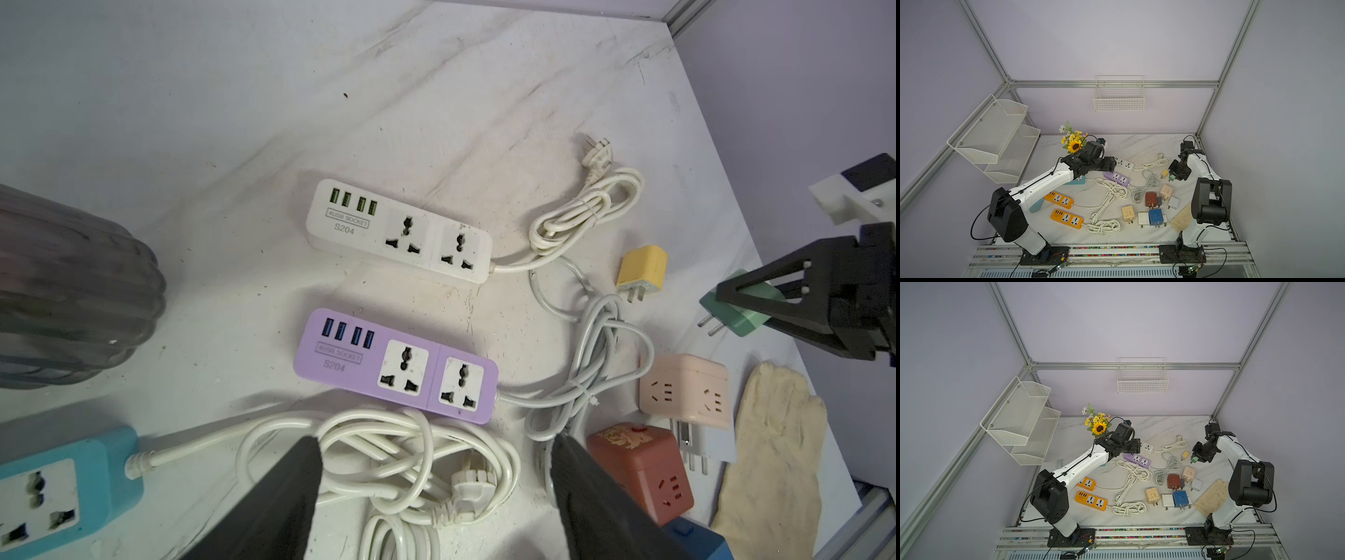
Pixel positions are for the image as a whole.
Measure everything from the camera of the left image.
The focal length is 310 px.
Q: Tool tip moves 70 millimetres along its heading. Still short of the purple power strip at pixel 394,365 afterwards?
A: Yes
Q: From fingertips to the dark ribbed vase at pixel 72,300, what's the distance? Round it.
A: I estimate 8 inches.
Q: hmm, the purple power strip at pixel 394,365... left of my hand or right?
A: Confirmed: left.
